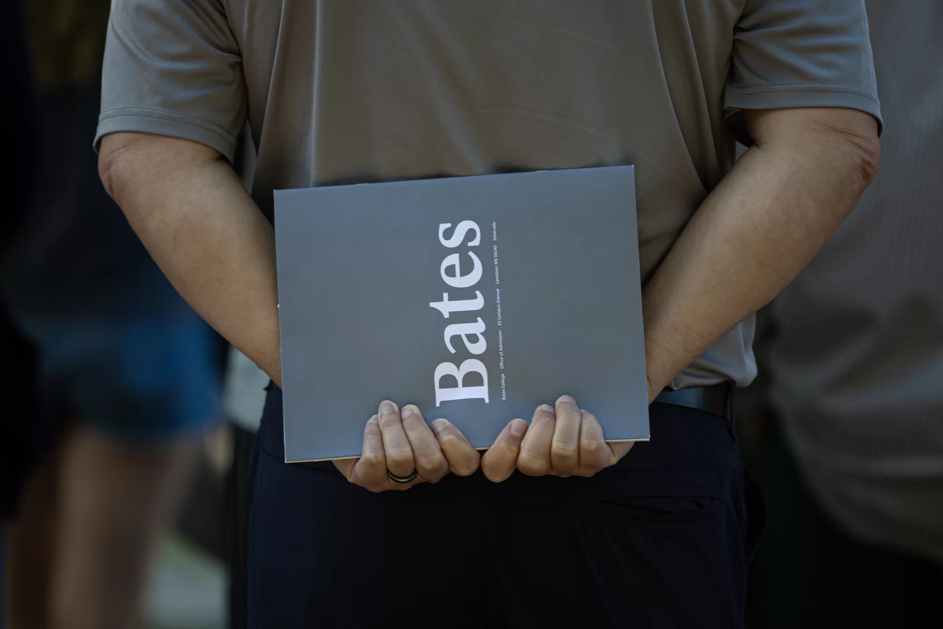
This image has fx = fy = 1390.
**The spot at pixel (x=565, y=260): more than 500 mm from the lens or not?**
yep

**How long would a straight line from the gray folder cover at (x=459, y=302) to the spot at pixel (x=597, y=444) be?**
163 mm

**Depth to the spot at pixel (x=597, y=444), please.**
1136 mm

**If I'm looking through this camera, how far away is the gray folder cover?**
1159 mm

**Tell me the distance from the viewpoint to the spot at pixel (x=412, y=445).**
1138 mm

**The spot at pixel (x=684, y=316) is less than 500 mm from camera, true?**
nope

